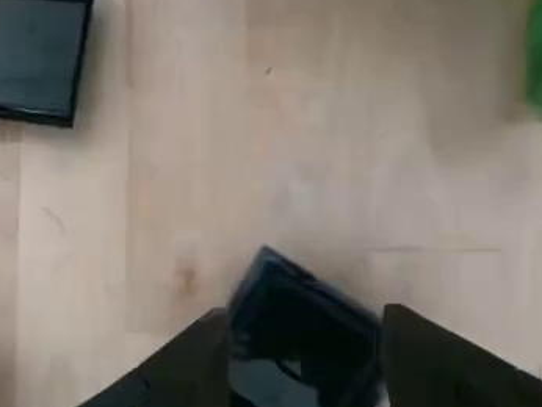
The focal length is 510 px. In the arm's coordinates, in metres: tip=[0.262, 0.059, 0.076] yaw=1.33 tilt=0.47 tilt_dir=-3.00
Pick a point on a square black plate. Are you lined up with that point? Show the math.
Square black plate: pixel (19, 2)
Spot straight below the gripper: (322, 308)
Offset right in the picture ≈ -0.121 m
Offset up in the picture ≈ 0.123 m
Picture right, in the arm's axes = (cos(yaw), sin(yaw)) = (cos(1.33), sin(1.33)) = (0.238, 0.971)
Picture up, in the arm's axes = (-sin(yaw), cos(yaw)) = (-0.971, 0.238)
Move = offset right * picture right + offset up * picture up = -0.121 * (0.238, 0.971) + 0.123 * (-0.971, 0.238) = (-0.148, -0.088) m
Target = tip + move = (0.262, 0.059) + (-0.148, -0.088) = (0.114, -0.029) m
Distance to move = sqrt((-0.148)^2 + (-0.088)^2) = 0.172 m
Lined up (within 0.02 m)? 0.172 >= 0.02, so no
